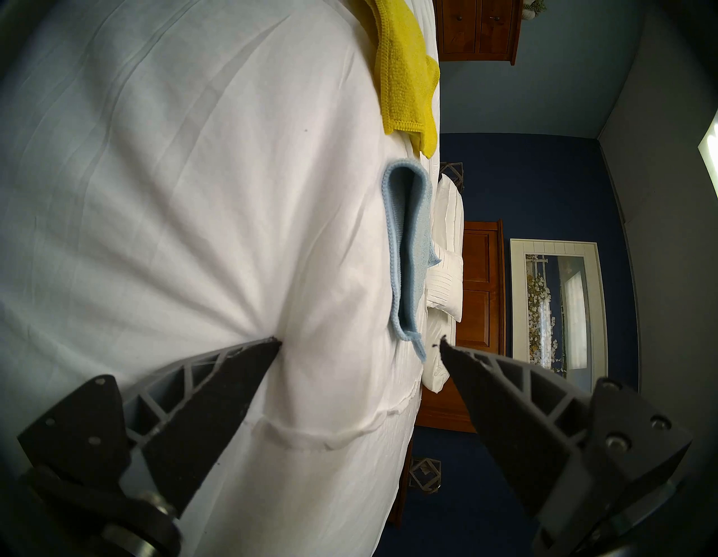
the spot at pixel (572, 363) distance from viewpoint	1.73 metres
closer to camera (the spot at pixel (559, 61) vs the spot at pixel (381, 51))	the spot at pixel (381, 51)
the spot at pixel (564, 292) → the spot at pixel (381, 51) length	2.38 metres
camera-to-spot at pixel (385, 19) distance	0.14 metres
farthest of the spot at pixel (527, 182) and the spot at pixel (564, 292)	the spot at pixel (527, 182)
point-to-point distance the spot at pixel (559, 61)–the spot at pixel (176, 47)	2.73 metres
the spot at pixel (176, 47) distance to camera	0.08 metres
